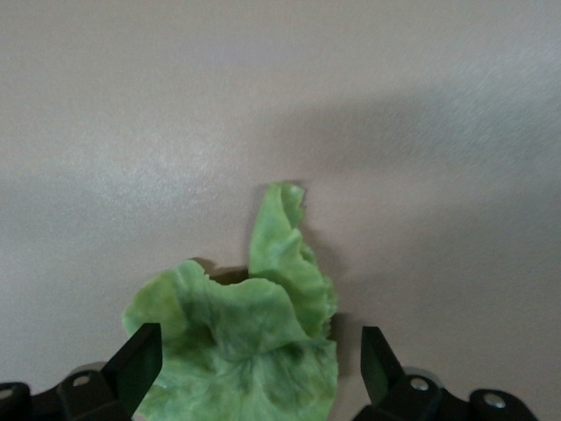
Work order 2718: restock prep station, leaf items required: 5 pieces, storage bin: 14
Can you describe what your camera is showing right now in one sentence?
A ruffled, pale green lettuce leaf lies on a smooth greyish surface between two black gripper fingers.
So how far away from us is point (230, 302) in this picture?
The camera is 14.1 cm from point (230, 302).
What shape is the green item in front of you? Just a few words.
Irregular and wavy-edged, with an upright lobe
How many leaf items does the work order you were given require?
The work order requires 5 pieces.
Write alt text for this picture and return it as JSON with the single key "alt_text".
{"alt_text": "Green leaf with curled edges on a plain grey-beige surface, with black gripper fingers on either side"}
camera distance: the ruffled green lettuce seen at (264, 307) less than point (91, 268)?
yes
